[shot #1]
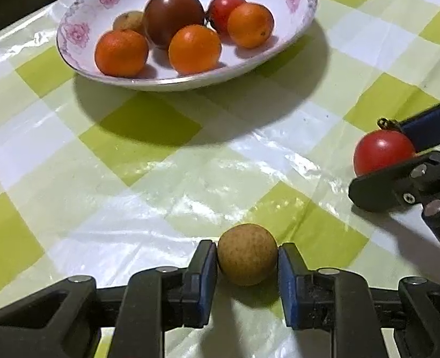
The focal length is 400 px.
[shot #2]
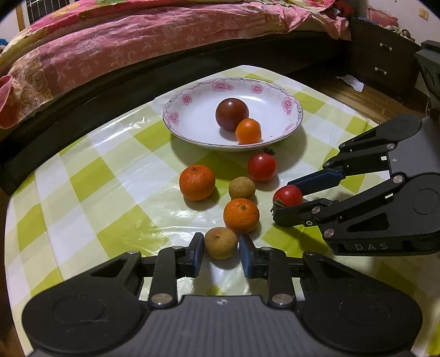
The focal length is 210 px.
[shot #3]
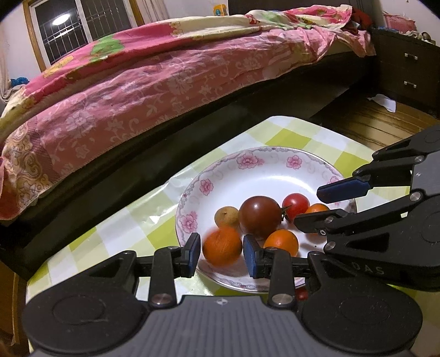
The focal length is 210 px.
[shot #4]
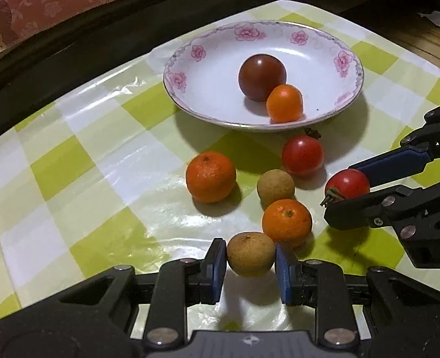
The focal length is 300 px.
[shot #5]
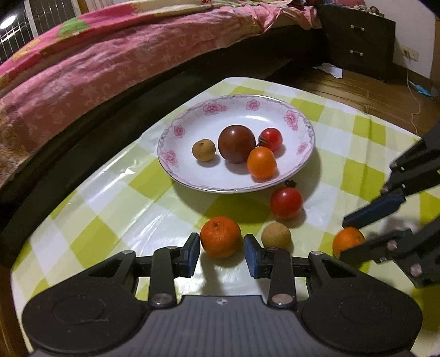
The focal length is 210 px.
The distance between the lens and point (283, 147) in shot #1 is 8.3 inches.
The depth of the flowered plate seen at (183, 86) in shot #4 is 10.5 inches.
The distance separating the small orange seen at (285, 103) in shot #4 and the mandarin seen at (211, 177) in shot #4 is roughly 3.3 inches.
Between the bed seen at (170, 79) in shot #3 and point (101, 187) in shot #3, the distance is 7.5 inches.
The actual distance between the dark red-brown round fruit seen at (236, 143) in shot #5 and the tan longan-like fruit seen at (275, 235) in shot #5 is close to 3.9 inches.
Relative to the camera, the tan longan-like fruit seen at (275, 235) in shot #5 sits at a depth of 6.1 inches.
